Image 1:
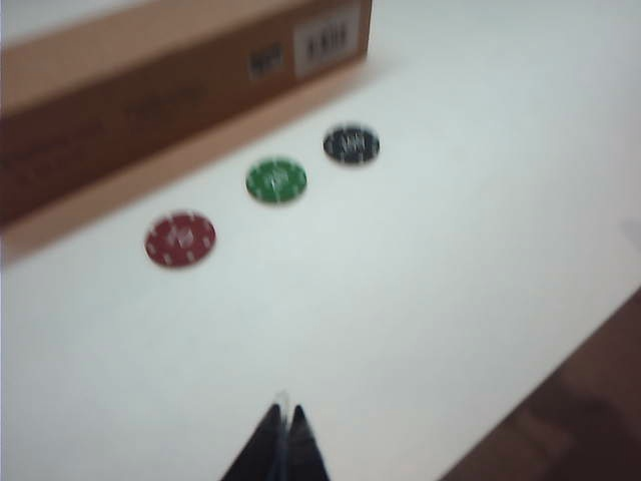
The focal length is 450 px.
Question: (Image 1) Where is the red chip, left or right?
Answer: left

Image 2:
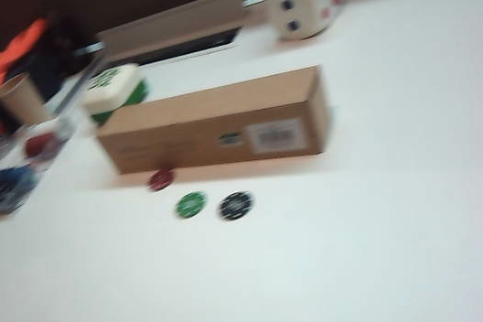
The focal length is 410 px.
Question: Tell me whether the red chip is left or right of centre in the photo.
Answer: left

